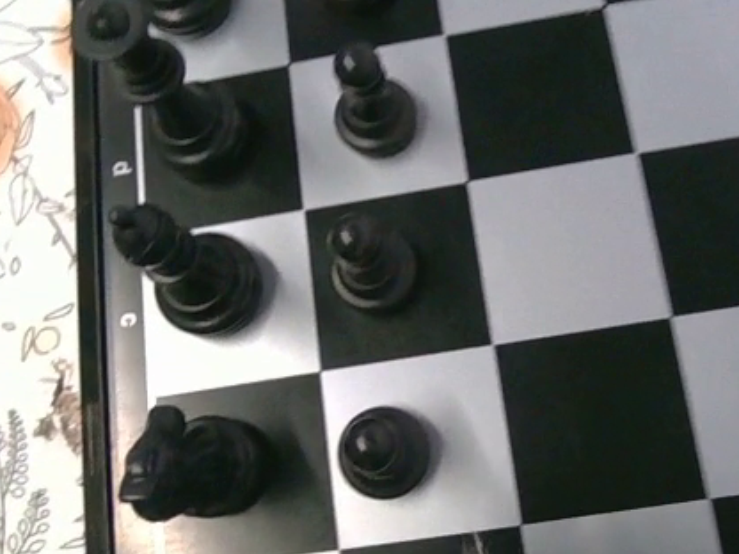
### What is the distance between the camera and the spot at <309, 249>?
15 centimeters

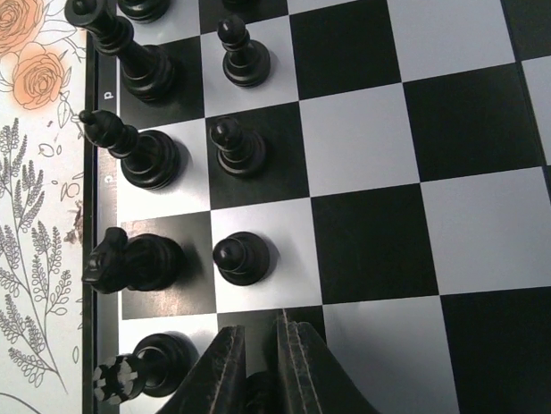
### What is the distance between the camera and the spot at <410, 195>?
11 centimeters

